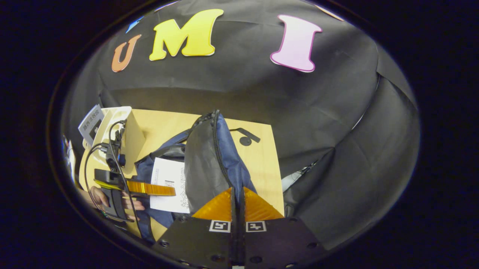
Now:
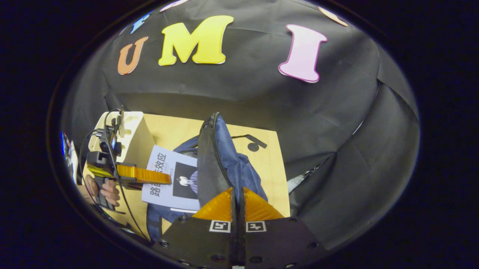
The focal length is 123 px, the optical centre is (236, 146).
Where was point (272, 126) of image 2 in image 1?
[267, 120]
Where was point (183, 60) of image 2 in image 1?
[173, 54]
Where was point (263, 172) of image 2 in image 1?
[255, 167]
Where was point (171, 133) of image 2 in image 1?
[161, 127]
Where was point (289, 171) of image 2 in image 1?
[285, 167]
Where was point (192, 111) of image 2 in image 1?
[182, 105]
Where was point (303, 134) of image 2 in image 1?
[299, 128]
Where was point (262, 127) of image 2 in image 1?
[255, 121]
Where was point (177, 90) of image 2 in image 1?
[167, 84]
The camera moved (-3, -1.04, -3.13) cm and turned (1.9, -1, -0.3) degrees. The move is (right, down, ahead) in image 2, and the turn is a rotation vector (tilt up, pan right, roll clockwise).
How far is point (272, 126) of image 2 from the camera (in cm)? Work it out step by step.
Match in image 1: (267, 120)
Lens distortion: too large to triangulate
Depth by eye ≈ 64.2 cm
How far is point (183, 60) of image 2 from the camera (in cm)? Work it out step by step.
Match in image 1: (173, 54)
Lens distortion: too large to triangulate
Depth by eye ≈ 38.4 cm
